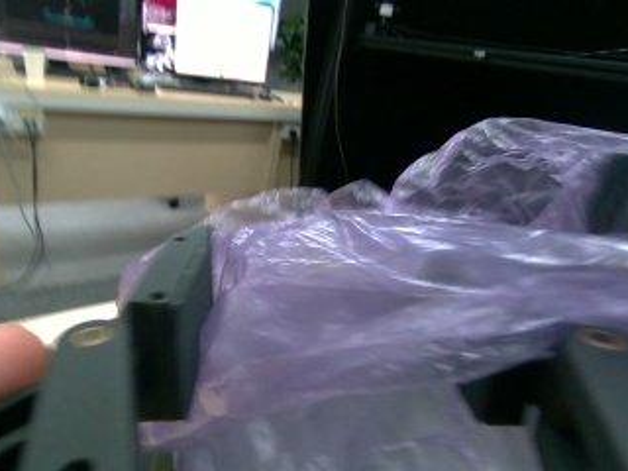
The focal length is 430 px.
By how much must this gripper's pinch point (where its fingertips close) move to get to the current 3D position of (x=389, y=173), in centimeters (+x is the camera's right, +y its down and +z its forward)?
(26.2, -22.5, 141.5)

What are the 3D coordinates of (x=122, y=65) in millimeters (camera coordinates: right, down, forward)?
(-830, -738, 1769)

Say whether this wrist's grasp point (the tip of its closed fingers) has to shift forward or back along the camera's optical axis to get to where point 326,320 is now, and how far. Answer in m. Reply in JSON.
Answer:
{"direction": "back", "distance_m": 0.024}

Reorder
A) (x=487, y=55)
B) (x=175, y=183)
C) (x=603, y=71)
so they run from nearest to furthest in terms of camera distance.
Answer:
(x=603, y=71) → (x=487, y=55) → (x=175, y=183)

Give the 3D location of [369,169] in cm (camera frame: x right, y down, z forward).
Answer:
(20.3, -24.3, 159.7)

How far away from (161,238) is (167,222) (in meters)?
0.189

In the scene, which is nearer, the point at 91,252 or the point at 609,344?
the point at 609,344

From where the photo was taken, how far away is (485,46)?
1.202 metres

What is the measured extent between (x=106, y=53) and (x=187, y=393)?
2013 mm

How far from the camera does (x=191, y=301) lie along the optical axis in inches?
3.22

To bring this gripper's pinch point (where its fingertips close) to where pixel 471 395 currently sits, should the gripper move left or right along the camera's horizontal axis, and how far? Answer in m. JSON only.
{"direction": "right", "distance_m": 0.030}

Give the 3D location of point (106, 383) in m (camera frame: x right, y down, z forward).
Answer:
(-0.030, 0.021, 0.058)

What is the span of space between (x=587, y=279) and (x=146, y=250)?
2011 mm

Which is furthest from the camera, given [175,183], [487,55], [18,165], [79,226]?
[79,226]

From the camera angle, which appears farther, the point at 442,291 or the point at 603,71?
the point at 603,71

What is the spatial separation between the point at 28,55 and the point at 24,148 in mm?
424

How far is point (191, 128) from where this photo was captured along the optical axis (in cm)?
167.3

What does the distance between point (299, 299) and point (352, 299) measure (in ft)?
0.036

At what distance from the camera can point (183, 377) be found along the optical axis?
79 millimetres

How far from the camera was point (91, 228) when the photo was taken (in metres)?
1.977

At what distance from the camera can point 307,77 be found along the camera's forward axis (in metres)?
1.499

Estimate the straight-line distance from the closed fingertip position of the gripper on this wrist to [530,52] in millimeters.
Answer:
1234

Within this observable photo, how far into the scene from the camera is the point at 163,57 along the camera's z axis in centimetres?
183.8

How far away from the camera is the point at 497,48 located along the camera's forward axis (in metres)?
1.173

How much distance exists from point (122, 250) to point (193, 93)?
769mm

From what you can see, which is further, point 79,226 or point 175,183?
point 79,226

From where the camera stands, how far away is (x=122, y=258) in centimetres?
181.0
